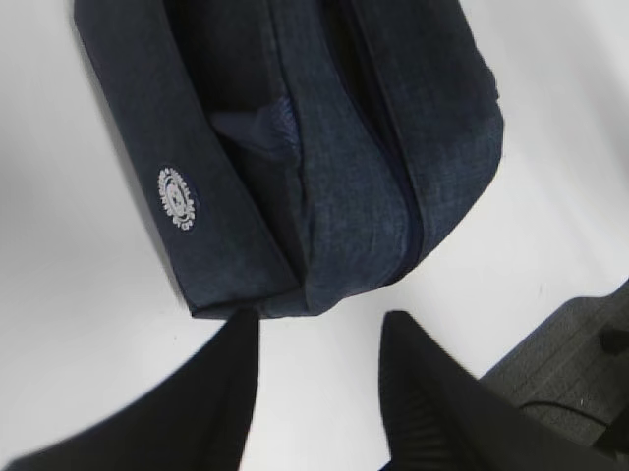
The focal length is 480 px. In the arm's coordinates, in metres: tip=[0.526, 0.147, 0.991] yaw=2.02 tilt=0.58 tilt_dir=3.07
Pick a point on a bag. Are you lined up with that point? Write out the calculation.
Bag: pixel (313, 141)
Going straight down, the gripper lands at: (219, 305)
Error right in the picture ≈ 0.009 m
Error up in the picture ≈ 0.065 m
Picture right, in the arm's axes = (cos(yaw), sin(yaw)) = (cos(2.02), sin(2.02)) = (-0.434, 0.901)
Picture up, in the arm's axes = (-sin(yaw), cos(yaw)) = (-0.901, -0.434)
Move = error right × picture right + error up × picture up = 0.009 × (-0.434, 0.901) + 0.065 × (-0.901, -0.434) = (-0.062, -0.020) m
Target = tip + move = (0.526, 0.147) + (-0.062, -0.020) = (0.464, 0.127) m
Distance to move = √((-0.062)² + (-0.020)²) = 0.065 m
Lined up (within 0.02 m)? 0.065 ≥ 0.02, so no
